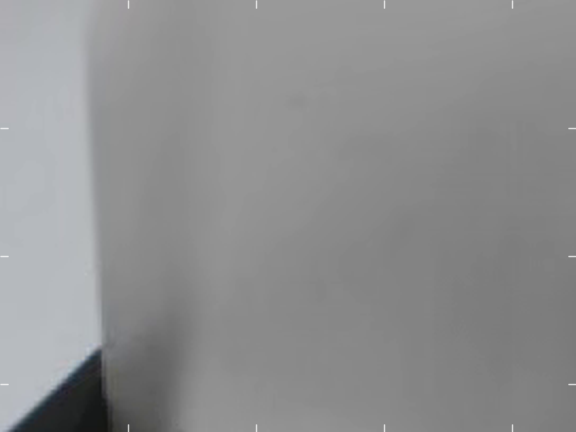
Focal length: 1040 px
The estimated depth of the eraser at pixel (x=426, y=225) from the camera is 9 cm.
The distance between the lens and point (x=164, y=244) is 10 cm.
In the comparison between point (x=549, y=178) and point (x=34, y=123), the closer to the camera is point (x=549, y=178).
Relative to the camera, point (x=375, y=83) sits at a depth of 9 cm.
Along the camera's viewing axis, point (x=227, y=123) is 9 cm out.
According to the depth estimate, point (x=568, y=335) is 9 cm from the camera.
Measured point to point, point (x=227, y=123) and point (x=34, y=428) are 3 cm apart.
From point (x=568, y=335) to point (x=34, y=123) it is 12 cm.
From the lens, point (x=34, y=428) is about 10 cm away.
